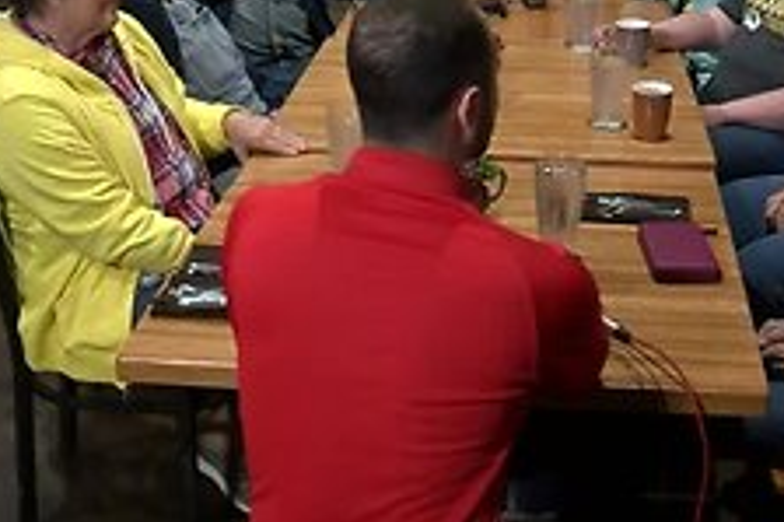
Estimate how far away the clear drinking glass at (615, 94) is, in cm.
276.6
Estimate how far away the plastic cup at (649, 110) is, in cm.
266.7
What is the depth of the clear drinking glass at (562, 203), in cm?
213.5
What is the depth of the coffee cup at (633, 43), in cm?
316.6
